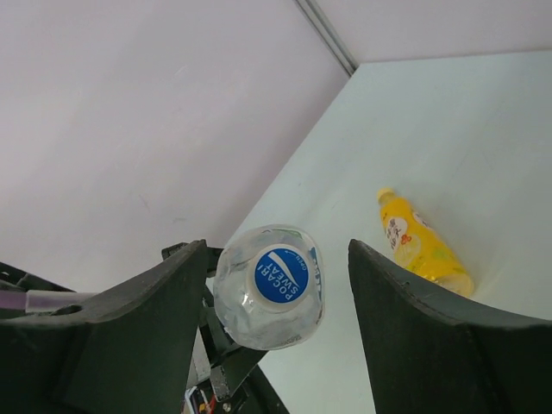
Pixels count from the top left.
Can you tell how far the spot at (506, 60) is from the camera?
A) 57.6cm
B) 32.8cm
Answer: A
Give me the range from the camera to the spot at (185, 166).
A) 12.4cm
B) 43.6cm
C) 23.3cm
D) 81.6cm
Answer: D
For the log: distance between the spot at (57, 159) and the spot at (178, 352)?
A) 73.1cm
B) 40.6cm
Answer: A
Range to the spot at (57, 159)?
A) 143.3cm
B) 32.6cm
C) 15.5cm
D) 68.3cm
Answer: D
